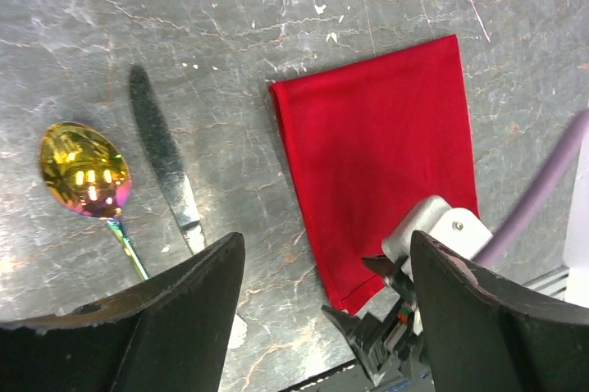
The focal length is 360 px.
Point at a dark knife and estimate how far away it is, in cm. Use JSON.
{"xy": [164, 162], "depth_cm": 24.5}
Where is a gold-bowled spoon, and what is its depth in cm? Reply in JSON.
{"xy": [84, 169], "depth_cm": 19.2}
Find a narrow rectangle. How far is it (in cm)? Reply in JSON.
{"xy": [379, 146], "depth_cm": 35.8}
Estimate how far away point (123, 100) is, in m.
0.225
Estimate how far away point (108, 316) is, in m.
0.068
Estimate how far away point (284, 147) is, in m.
0.298
